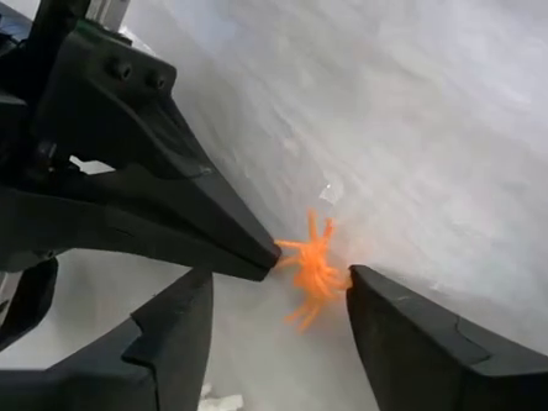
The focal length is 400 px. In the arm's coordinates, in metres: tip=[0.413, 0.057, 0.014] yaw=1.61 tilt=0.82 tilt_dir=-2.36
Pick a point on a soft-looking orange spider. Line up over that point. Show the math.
Soft-looking orange spider: at (321, 282)
Going straight down, the gripper lands at: (322, 291)
Offset right in the image ≈ 0.000 m
Offset up in the image ≈ 0.003 m
Image right, in the arm's axes = (cos(yaw), sin(yaw)) = (cos(1.61), sin(1.61)) = (-0.039, 0.999)
Image up, in the arm's axes = (-sin(yaw), cos(yaw)) = (-0.999, -0.039)
Move = offset right · image right + offset up · image up = 0.000 · (-0.039, 0.999) + 0.003 · (-0.999, -0.039) = (-0.003, 0.000) m
Target = tip + move = (0.413, 0.057) + (-0.003, 0.000) = (0.410, 0.057) m
Length of the move = √((-0.003)² + 0.000²) = 0.003 m
Lined up to begin with (within 0.02 m)? 0.003 < 0.02, so yes
